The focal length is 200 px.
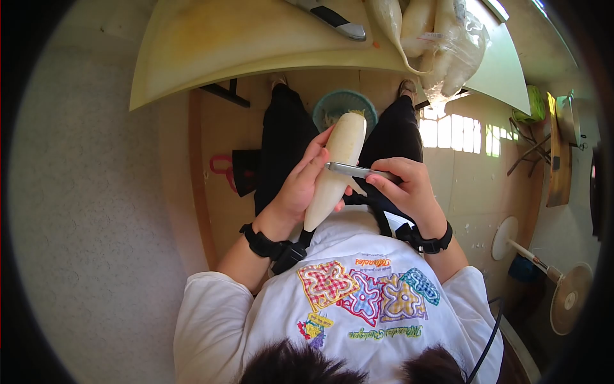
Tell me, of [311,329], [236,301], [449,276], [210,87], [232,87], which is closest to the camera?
[311,329]

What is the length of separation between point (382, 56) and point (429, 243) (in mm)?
320

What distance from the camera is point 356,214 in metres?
0.369

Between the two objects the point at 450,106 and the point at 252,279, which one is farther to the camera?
the point at 450,106

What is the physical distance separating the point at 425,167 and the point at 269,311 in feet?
0.944

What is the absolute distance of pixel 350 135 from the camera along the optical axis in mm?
255

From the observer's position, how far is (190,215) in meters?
0.967

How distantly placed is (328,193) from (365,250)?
0.377 ft

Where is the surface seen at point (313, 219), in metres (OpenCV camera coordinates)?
(0.011, 0.041, 0.291)

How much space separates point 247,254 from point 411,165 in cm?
29.3

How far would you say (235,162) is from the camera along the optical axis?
89.3 centimetres

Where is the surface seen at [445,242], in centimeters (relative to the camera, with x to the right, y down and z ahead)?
(23.6, 8.5, 26.3)

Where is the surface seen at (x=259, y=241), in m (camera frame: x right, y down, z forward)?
(-0.075, 0.080, 0.306)

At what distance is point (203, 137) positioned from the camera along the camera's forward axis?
105.4cm

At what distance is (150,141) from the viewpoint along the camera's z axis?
2.154ft

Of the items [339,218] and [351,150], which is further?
[339,218]

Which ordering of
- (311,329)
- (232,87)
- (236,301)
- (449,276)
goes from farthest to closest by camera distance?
(232,87)
(449,276)
(236,301)
(311,329)

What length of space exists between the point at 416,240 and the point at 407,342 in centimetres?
20.6

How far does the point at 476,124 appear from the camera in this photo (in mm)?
865

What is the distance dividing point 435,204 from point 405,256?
0.342 feet

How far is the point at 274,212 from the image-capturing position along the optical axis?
11.52 inches

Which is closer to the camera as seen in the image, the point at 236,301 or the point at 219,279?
the point at 236,301

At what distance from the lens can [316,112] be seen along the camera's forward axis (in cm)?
72.0
